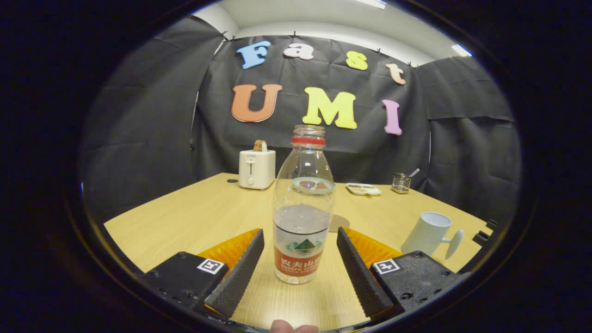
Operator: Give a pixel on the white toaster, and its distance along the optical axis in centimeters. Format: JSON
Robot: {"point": [256, 168], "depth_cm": 55.9}
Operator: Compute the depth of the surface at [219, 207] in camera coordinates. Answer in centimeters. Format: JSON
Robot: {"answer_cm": 38.5}
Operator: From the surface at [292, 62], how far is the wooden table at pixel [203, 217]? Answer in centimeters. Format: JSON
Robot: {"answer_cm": 116.5}
